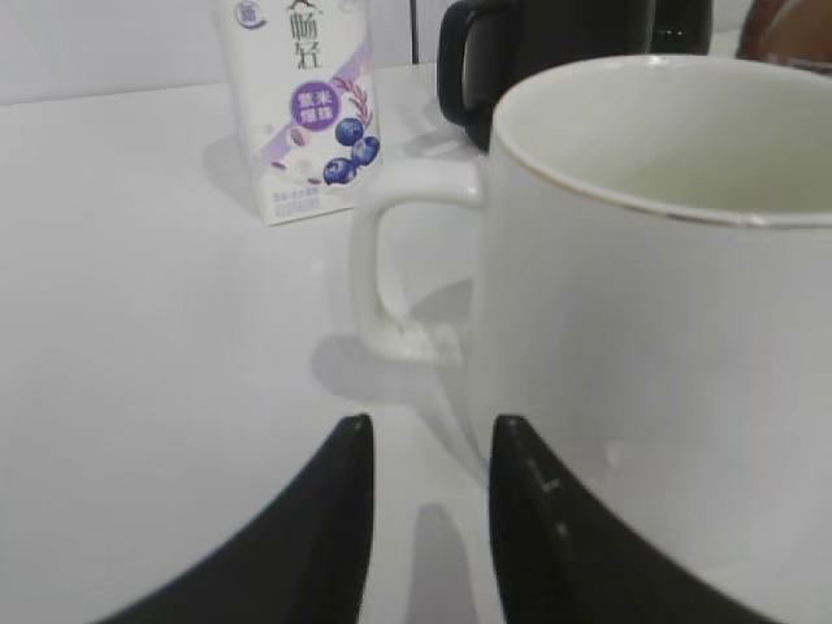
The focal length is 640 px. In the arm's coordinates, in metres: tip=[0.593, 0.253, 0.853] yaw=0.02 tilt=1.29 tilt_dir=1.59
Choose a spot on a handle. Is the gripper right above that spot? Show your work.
Handle: pixel (411, 181)
Going straight down, the gripper lands at: (431, 576)
Offset right in the picture ≈ -0.004 m
Offset up in the picture ≈ 0.048 m
Picture right, in the arm's axes = (cos(yaw), sin(yaw)) = (cos(0.02), sin(0.02)) = (1.000, 0.020)
Picture up, in the arm's axes = (-sin(yaw), cos(yaw)) = (-0.020, 1.000)
Move = offset right * picture right + offset up * picture up = -0.004 * (1.000, 0.020) + 0.048 * (-0.020, 1.000) = (-0.005, 0.048) m
New position = tip + move = (0.593, 0.253) + (-0.005, 0.048) = (0.588, 0.301) m
Length of the move = sqrt((-0.005)^2 + 0.048^2) = 0.048 m
Lined up (within 0.02 m)? 0.048 >= 0.02, so no
